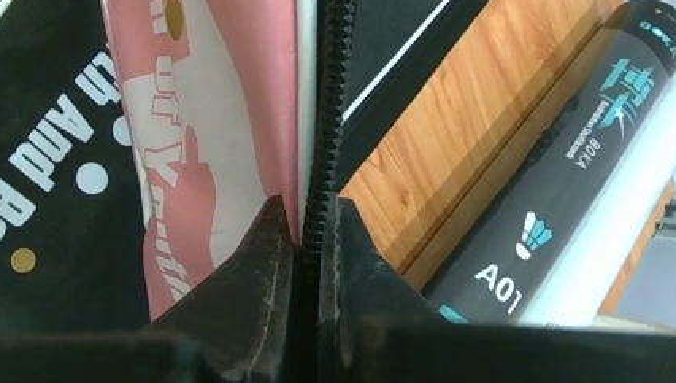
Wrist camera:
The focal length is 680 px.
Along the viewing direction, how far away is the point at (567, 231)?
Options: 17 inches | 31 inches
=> 17 inches
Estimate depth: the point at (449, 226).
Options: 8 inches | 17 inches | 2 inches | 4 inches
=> 17 inches
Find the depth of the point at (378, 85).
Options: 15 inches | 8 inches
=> 15 inches
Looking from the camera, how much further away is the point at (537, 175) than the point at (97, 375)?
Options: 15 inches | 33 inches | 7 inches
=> 15 inches
